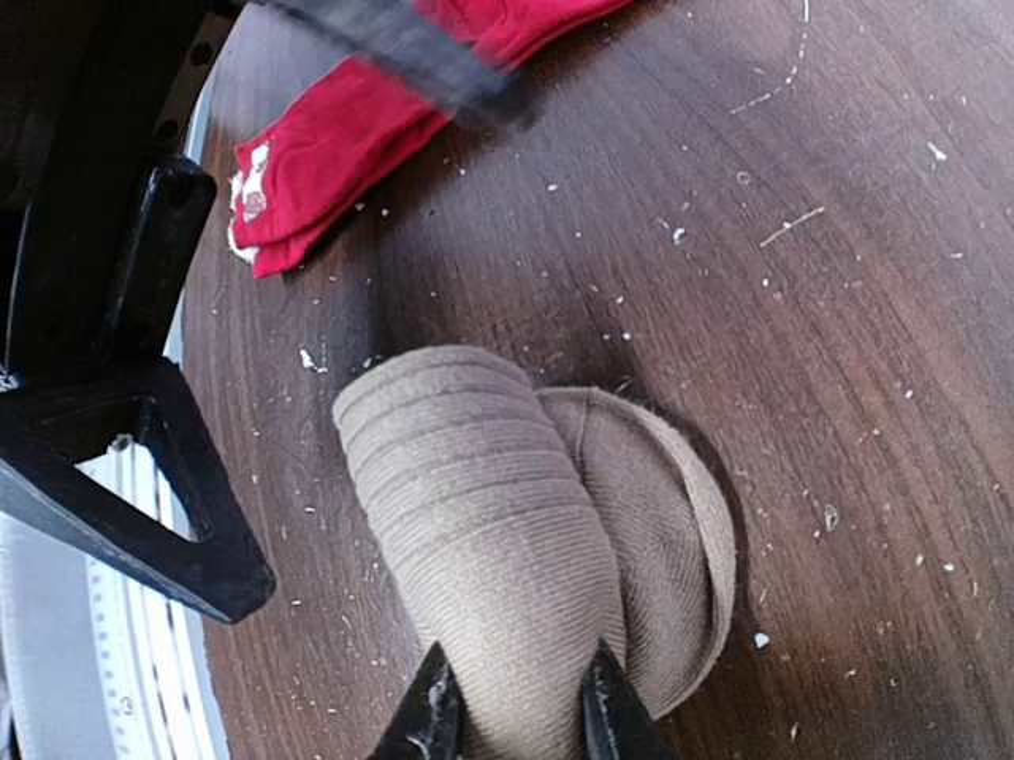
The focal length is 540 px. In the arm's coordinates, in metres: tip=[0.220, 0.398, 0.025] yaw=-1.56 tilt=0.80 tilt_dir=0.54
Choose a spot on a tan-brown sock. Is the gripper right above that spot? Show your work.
Tan-brown sock: pixel (547, 523)
Where the gripper would land: (567, 642)
Gap right in the image ≈ 0.012 m, ignoring height (the point only appears left of the landing spot because of the viewpoint)
Gap up in the image ≈ 0.029 m
Image right, in the arm's axes = (cos(yaw), sin(yaw)) = (cos(-1.56), sin(-1.56)) = (0.011, -1.000)
Image up, in the arm's axes = (-sin(yaw), cos(yaw)) = (1.000, 0.011)
Move = gap right × image right + gap up × image up = 0.012 × (0.011, -1.000) + 0.029 × (1.000, 0.011) = (0.029, -0.012) m
Target = tip + move = (0.220, 0.398) + (0.029, -0.012) = (0.249, 0.386) m
Distance to move = √(0.029² + (-0.012)²) = 0.031 m
Lined up (within 0.02 m)? 0.031 ≥ 0.02, so no
